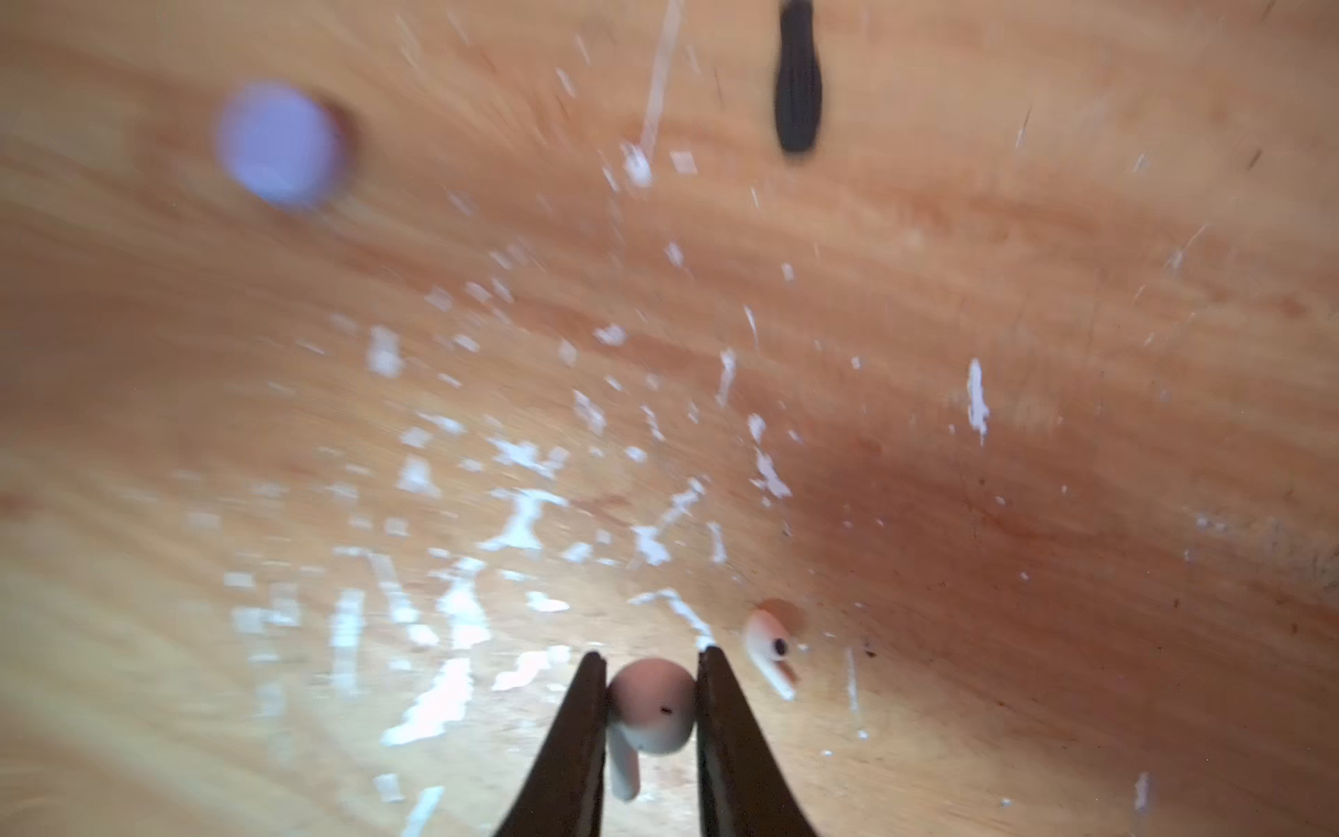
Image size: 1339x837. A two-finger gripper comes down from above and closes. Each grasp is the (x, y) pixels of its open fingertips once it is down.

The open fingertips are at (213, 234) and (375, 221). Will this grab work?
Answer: No

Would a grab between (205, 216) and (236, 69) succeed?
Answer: No

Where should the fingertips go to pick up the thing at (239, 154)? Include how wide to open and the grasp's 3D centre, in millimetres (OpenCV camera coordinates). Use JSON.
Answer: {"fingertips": [[246, 217], [350, 106]], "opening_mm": 70, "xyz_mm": [-169, -109, 224]}

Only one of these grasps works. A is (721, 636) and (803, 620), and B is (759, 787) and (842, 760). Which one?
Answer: A

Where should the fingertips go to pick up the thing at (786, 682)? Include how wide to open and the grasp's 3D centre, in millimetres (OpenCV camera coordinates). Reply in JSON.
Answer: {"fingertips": [[727, 643], [807, 642]], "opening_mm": 30, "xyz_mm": [43, 85, 178]}

